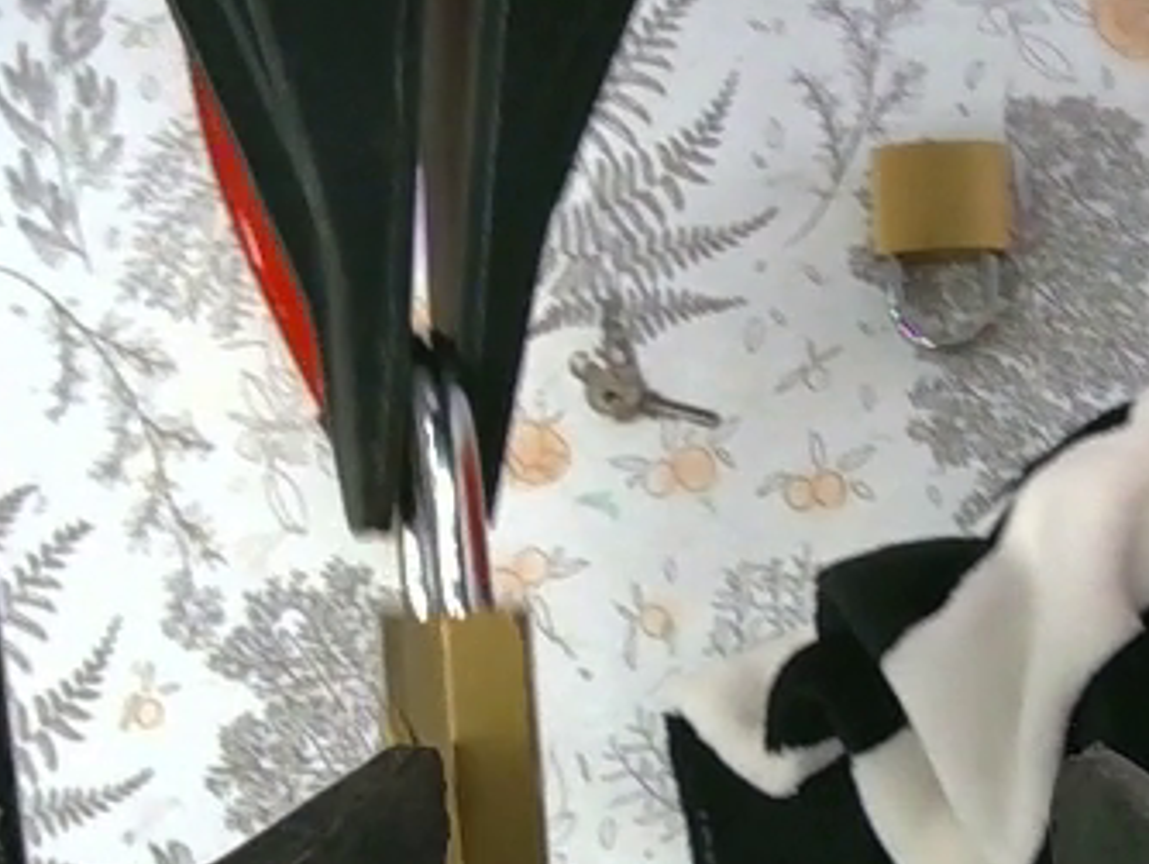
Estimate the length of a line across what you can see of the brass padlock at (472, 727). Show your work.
Physical size ≈ 1.6 cm
Edge pixels: (391, 737), (534, 721)
Size in pixels = √((534 − 391)² + (737 − 721)²) = 144 px
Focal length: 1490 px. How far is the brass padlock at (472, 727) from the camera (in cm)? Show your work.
Distance from the camera = focal length × physical size / size in pixels = 1490 × 1.6 / 144 = 16.6 cm
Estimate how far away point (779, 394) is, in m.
0.41
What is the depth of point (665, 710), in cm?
39.4
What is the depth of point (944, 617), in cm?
32.5
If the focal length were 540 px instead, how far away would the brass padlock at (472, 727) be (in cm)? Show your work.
Distance from the camera = focal length × physical size / size in pixels = 540 × 1.6 / 144 = 6.0 cm
